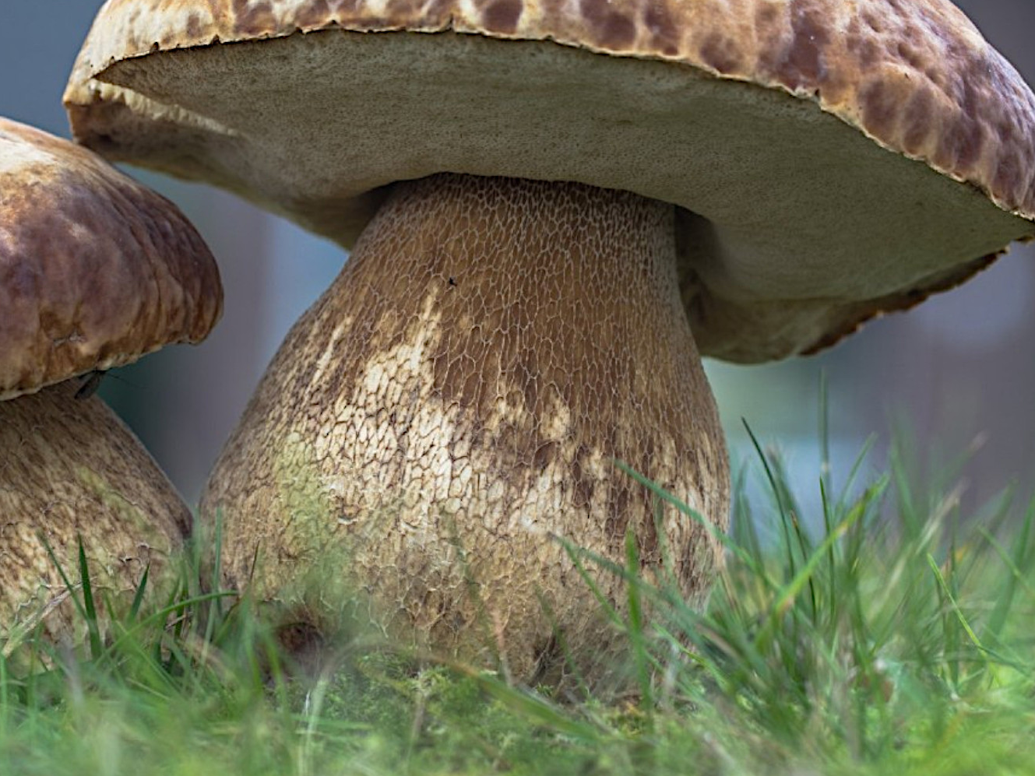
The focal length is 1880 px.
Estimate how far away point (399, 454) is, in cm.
29.0
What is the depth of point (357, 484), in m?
0.291
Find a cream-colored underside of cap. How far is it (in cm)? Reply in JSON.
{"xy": [579, 124], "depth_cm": 27.0}
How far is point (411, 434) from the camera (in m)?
0.291
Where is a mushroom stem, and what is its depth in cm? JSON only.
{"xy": [481, 426], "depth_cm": 29.0}
